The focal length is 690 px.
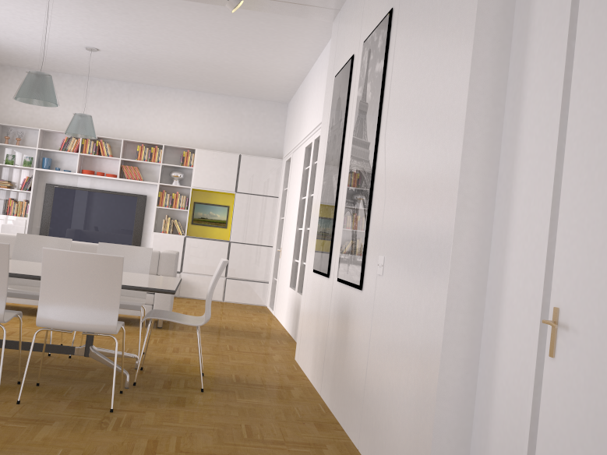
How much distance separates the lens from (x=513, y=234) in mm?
2669

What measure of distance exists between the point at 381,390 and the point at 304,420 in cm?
100

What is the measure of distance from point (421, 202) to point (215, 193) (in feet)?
28.5

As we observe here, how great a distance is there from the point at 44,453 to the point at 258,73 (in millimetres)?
7542

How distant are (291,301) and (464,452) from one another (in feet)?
19.4

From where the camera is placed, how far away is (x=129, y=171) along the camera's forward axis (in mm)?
11285

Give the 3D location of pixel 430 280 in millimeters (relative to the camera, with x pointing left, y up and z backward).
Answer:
(-555, -229, -3057)

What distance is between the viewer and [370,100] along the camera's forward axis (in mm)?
4592

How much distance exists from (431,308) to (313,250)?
3.38 metres

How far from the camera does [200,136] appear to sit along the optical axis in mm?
11774

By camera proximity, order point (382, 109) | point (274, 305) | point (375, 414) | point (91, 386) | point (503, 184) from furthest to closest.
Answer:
point (274, 305), point (91, 386), point (382, 109), point (375, 414), point (503, 184)

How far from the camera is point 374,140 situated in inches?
171

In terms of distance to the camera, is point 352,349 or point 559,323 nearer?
point 559,323

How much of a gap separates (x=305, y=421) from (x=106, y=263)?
5.27 feet

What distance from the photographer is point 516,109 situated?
2770 mm

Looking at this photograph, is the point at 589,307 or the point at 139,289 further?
the point at 139,289

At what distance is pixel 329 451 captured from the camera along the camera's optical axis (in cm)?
386

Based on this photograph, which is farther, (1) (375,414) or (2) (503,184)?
(1) (375,414)

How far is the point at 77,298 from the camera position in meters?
4.07

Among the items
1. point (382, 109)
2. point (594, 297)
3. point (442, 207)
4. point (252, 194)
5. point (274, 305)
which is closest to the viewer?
point (594, 297)

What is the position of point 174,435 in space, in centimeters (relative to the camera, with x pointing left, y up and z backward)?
(71, -114, -378)

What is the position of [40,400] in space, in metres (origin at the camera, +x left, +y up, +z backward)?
(1.59, -1.04, -4.15)

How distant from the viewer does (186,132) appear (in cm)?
1174
